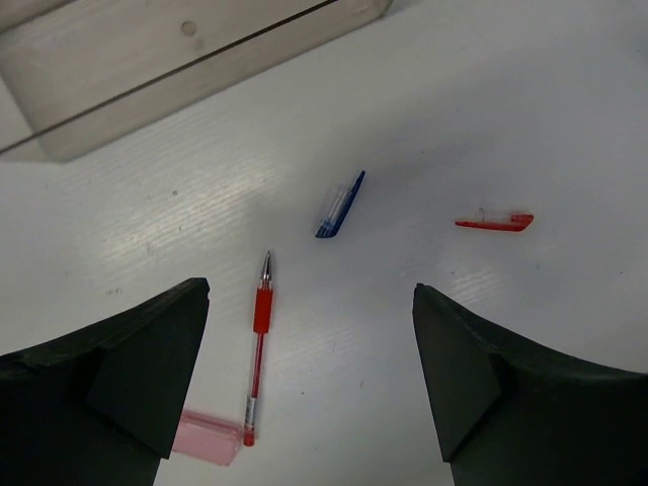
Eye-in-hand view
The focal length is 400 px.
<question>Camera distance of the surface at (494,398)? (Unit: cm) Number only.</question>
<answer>7.6</answer>
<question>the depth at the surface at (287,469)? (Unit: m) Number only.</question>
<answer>0.287</answer>
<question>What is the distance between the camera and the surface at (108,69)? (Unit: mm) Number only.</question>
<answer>234</answer>
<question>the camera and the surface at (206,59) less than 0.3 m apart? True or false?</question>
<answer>True.</answer>
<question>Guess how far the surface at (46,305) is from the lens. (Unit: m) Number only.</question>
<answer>0.255</answer>
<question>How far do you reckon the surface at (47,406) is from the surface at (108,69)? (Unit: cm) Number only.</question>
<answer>22.9</answer>
